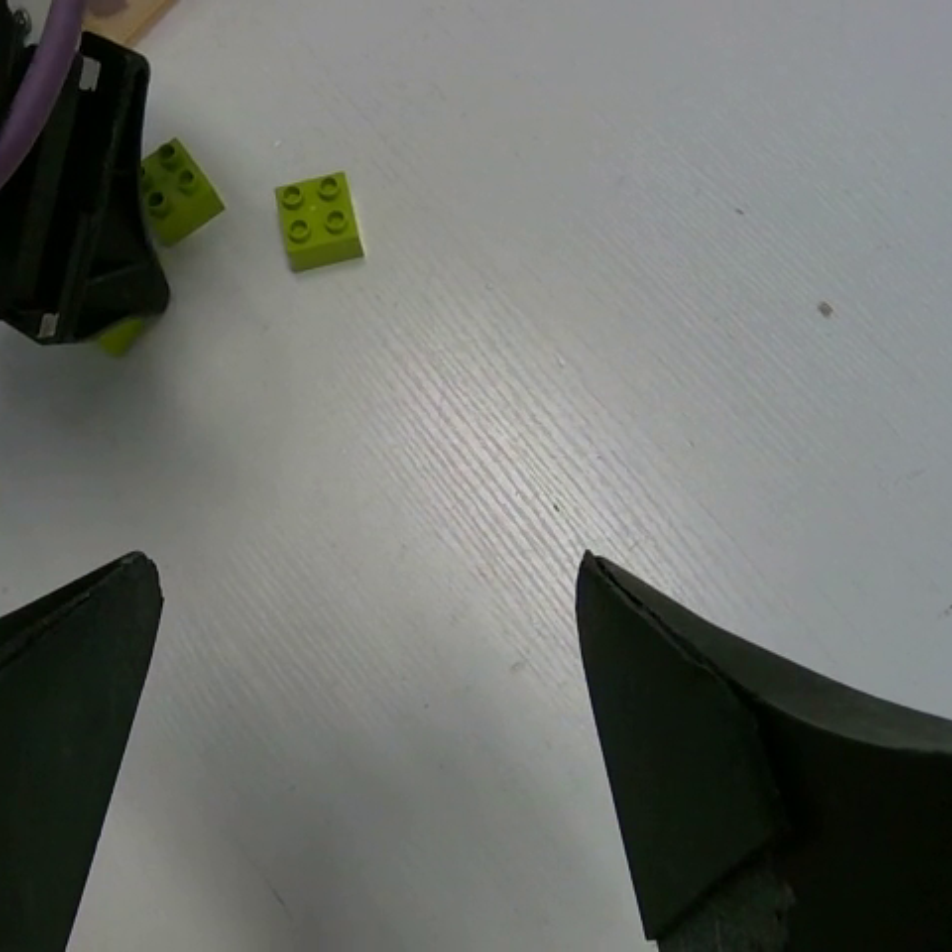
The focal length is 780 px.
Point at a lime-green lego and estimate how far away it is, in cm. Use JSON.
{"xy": [316, 213], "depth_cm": 33.1}
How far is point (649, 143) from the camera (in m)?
0.344
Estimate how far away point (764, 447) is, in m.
0.316
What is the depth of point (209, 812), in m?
0.309
